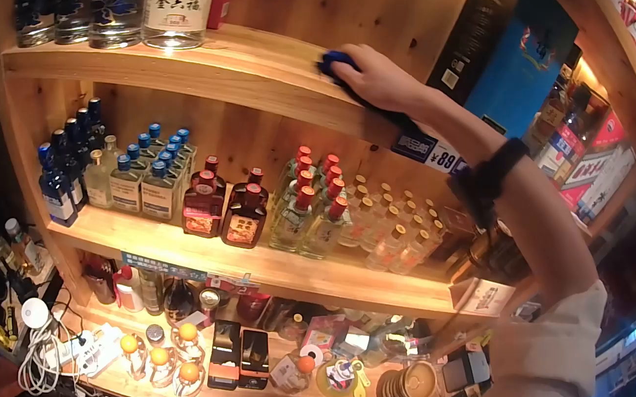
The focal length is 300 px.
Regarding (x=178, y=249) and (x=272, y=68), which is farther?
(x=178, y=249)

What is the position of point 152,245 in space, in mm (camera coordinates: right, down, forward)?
(-314, 87, 506)

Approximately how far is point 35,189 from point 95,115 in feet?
0.709

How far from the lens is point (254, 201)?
20.22 inches

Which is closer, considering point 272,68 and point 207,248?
point 272,68

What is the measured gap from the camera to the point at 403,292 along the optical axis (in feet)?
2.161

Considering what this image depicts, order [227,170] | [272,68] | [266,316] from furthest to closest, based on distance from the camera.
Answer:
[266,316]
[227,170]
[272,68]

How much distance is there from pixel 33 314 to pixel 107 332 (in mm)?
227

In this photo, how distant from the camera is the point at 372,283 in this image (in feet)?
2.094

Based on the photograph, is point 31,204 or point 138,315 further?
point 138,315

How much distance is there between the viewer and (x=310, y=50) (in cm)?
45.6

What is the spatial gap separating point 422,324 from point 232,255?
823 mm

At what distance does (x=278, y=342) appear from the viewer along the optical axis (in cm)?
83.4

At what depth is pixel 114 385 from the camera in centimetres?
54.0

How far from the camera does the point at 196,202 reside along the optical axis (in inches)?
19.62

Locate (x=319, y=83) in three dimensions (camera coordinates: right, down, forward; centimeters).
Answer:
(0.5, -13.5, 33.6)

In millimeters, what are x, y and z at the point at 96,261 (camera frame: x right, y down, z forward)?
(-588, 160, 631)

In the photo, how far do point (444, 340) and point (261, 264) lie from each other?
76.3cm

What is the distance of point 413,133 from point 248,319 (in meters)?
0.738

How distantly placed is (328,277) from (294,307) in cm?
22.0

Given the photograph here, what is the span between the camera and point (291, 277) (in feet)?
1.822

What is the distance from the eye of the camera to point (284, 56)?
375 mm

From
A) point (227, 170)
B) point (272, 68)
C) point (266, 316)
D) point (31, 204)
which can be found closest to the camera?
point (272, 68)
